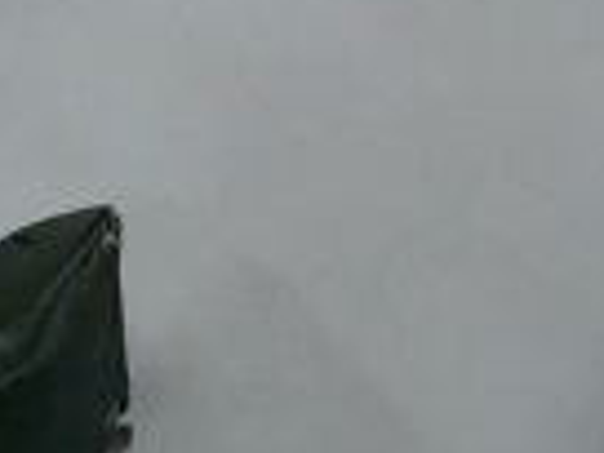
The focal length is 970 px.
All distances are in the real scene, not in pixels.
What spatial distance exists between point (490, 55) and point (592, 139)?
0.72 inches

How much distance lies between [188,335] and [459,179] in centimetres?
3.8

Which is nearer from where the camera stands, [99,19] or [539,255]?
[539,255]

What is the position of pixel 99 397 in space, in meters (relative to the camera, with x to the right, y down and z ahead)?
(-0.017, 0.015, 0.084)

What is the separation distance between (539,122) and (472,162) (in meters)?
0.011

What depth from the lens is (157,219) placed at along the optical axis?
4.67 inches

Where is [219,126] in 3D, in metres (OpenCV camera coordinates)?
(-0.010, -0.013, 0.125)

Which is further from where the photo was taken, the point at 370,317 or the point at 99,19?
the point at 99,19

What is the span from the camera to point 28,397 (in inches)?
2.74

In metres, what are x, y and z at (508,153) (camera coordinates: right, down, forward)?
(0.026, -0.009, 0.120)

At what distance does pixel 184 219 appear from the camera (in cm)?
11.8

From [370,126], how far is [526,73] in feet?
0.073

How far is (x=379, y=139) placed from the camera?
12.2 centimetres

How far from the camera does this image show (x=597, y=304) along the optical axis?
4.31 inches

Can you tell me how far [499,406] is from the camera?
0.104m

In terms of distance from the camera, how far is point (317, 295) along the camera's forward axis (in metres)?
0.112

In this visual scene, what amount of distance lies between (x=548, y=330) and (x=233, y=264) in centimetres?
3.7

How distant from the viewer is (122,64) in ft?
0.429

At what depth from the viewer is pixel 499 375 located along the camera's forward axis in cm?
10.6
